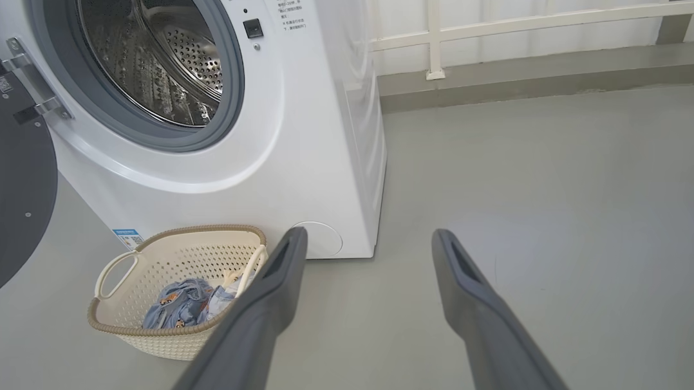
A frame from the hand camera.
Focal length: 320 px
> Point to a white railing.
(526,23)
> Which object has the greater depth, the point at (69,6) or the point at (546,3)?
point at (546,3)
> Point to the basket, then give the depth in inches.
(159,340), 18.8 in
